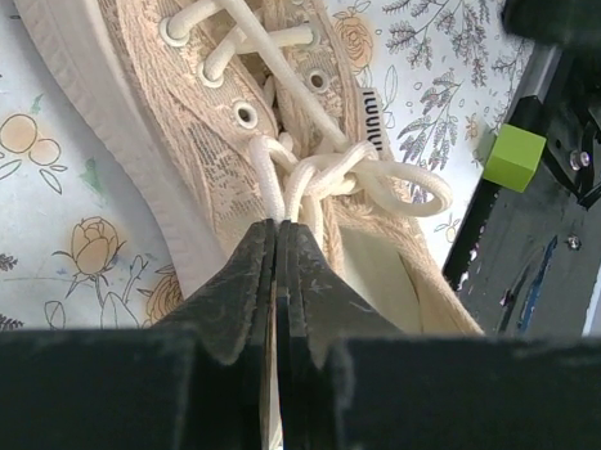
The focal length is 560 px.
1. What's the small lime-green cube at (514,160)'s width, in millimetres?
26 millimetres.
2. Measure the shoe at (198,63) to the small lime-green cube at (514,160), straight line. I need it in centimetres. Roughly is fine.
22 centimetres.
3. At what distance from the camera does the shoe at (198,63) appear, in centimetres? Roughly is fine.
16 centimetres.
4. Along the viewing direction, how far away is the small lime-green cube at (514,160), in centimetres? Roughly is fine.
31 centimetres.
